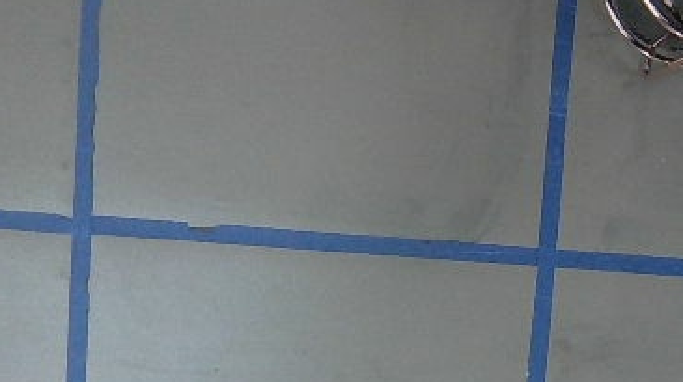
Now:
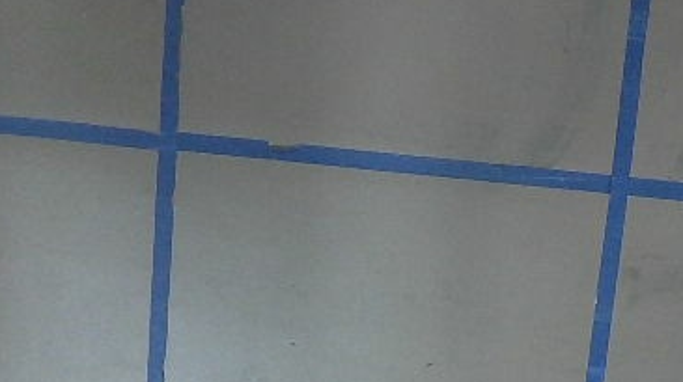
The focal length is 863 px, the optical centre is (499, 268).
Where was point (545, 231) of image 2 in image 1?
[474, 306]
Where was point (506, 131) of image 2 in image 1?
[432, 207]
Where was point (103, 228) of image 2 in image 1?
[14, 316]
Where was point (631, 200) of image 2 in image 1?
[559, 272]
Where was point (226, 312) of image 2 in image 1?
out of view
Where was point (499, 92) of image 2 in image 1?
[423, 168]
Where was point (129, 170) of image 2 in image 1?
[42, 256]
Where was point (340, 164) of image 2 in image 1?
[263, 244]
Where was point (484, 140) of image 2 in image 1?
[410, 216]
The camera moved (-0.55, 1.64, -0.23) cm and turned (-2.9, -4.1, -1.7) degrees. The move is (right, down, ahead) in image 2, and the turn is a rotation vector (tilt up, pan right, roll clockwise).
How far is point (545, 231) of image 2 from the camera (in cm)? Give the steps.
Same point in image 1: (474, 306)
Lens distortion: small
Without the rotation = (474, 306) rotated by (2.9, 4.1, 1.7) degrees = (535, 262)
Shift in y = 262 - 231 = 31 px
Pixels from centre = 262 - 268 = -6 px
Depth = (focal length * move down - pixels from centre * move ahead) / shift = (863 * 1.64 - (-6) * (-0.23)) / 31 = (1415.32 - 1.38) / 31 = 1413.94 / 31 = 45.6 cm
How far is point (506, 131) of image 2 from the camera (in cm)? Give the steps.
Same point in image 1: (432, 207)
Lens distortion: small
Without the rotation = (432, 207) rotated by (2.9, 4.1, 1.7) degrees = (496, 162)
Shift in y = 162 - 131 = 31 px
Pixels from centre = 162 - 268 = -106 px
Depth = (focal length * move down - pixels from centre * move ahead) / shift = (863 * 1.64 - (-106) * (-0.23)) / 31 = (1415.32 - 24.38) / 31 = 1390.94 / 31 = 44.9 cm
